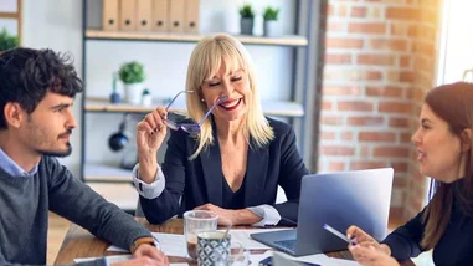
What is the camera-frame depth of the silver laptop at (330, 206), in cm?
250.4
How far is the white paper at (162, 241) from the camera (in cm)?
258.4
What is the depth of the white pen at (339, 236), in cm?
247.9
